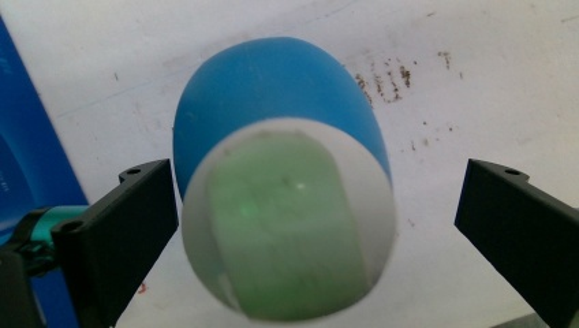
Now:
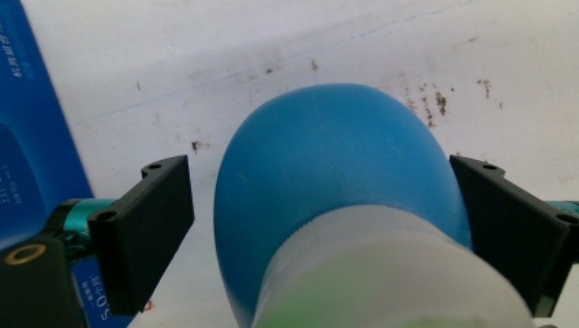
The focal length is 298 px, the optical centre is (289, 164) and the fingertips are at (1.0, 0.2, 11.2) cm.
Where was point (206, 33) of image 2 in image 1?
[178, 21]
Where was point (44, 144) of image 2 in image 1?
[28, 137]
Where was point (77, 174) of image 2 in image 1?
[62, 165]
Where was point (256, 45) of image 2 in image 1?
[226, 31]
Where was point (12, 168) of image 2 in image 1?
[4, 168]
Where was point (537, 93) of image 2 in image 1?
[493, 62]
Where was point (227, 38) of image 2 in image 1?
[199, 26]
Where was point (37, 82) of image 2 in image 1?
[15, 77]
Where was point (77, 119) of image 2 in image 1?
[58, 112]
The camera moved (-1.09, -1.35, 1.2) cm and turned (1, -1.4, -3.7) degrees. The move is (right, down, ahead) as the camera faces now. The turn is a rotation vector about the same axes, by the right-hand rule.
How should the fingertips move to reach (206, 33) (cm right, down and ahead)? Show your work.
In image 1: (178, 21)
Lens distortion: small
Corrected for the turn = (178, 21) rotated by (-1, 1.4, 3.7) degrees = (196, 22)
Parallax in y = 22 - 33 = -11 px
Pixels from centre = 22 - 164 = -142 px
Depth = (focal length × move down - pixels from centre × move ahead) / parallax = (298 × (-1.35) - (-142) × 1.2) / (-11) = (-402.3 - (-170.4)) / (-11) = -231.9 / (-11) = 21.1 cm
Right of the camera = (x - centre x) × depth / focal length = (206 - 289) × 21.1 / 298 = -5.9 cm
Down from the camera = (y - centre y) × depth / focal length = (33 - 164) × 21.1 / 298 = -9.3 cm
From the fingertips = (right, down, depth) - fingertips = (-5.9, -9.3, 21.1) - (1.0, 0.2, 11.2) = (-6.9, -9.5, 9.9) cm
Would the fingertips close on that exact spot? no
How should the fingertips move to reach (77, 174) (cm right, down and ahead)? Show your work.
In image 1: (62, 165)
Lens distortion: small
Corrected for the turn = (62, 165) rotated by (-1, 1.4, 3.7) degrees = (74, 156)
Parallax in y = 156 - 174 = -18 px
Pixels from centre = 156 - 164 = -8 px
Depth = (focal length × move down - pixels from centre × move ahead) / parallax = (298 × (-1.35) - (-8) × 1.2) / (-18) = (-402.3 - (-9.6)) / (-18) = -392.7 / (-18) = 21.8 cm
Right of the camera ≈ -15.8 cm
Down from the camera ≈ 0.7 cm
From the fingertips = (right, down, depth) - fingertips = (-15.8, 0.7, 21.8) - (1.0, 0.2, 11.2) = (-16.8, 0.5, 10.6) cm
Would the fingertips close on that exact spot? no
